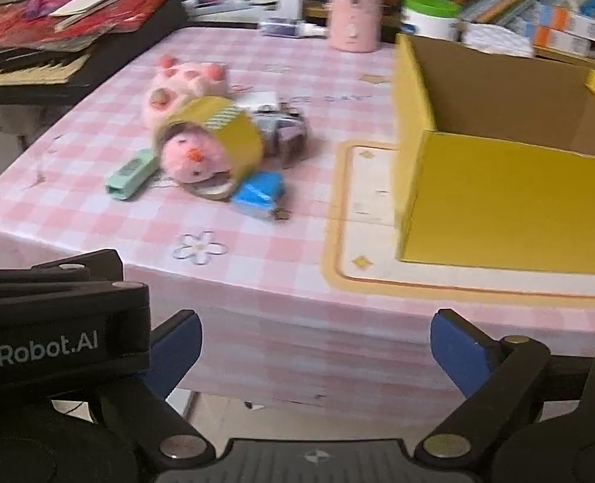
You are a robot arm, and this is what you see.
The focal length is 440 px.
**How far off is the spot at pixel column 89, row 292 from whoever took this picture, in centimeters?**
Roughly 7.7 cm.

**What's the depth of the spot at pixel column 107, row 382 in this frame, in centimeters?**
Roughly 7.7 cm.

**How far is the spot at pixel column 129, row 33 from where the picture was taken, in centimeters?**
Roughly 65.5 cm.

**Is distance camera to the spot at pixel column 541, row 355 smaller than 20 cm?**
Yes.

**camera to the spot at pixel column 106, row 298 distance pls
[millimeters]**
Roughly 79 mm.

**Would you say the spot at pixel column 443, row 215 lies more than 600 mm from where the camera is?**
No.

